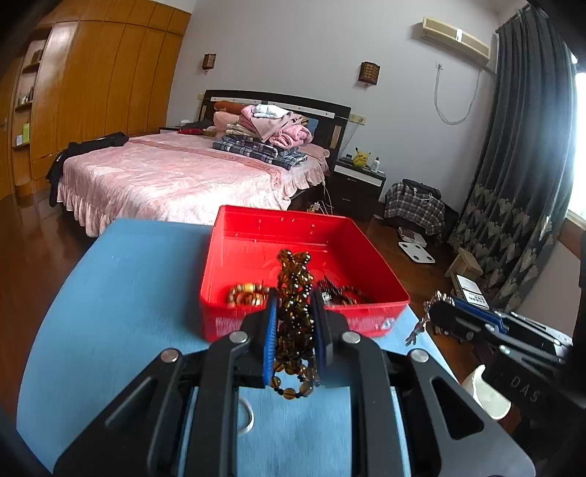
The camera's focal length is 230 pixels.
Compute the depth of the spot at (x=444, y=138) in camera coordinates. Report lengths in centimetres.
176.0 centimetres
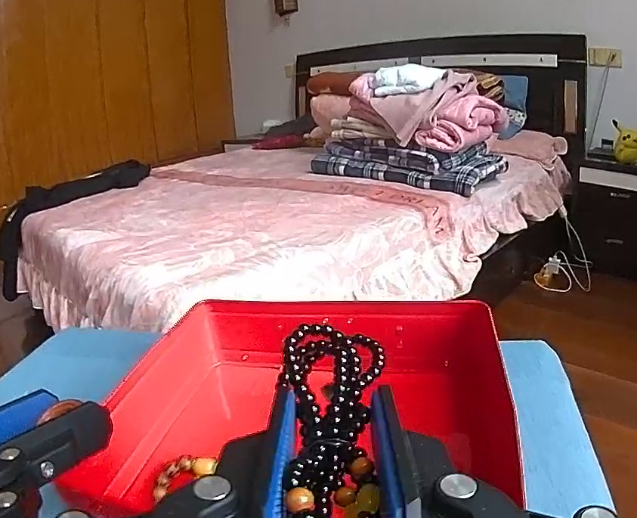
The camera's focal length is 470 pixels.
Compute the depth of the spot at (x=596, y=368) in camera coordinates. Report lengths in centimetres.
111.6 centimetres
